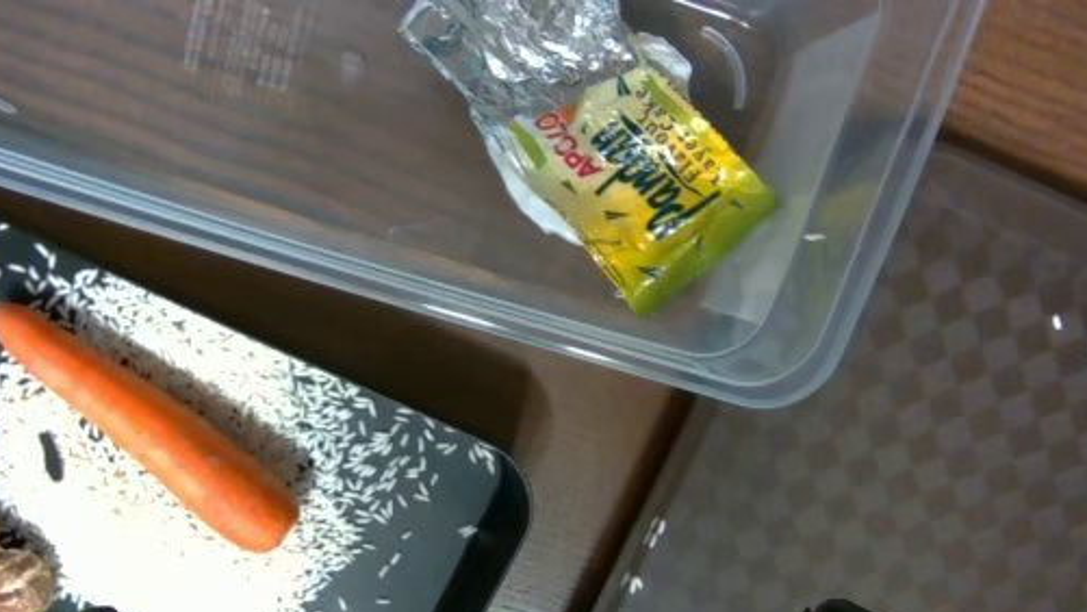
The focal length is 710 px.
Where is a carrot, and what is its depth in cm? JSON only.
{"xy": [218, 480], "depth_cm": 26.1}
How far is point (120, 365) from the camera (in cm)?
27.2
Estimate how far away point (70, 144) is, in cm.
26.4
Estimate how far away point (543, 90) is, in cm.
21.9
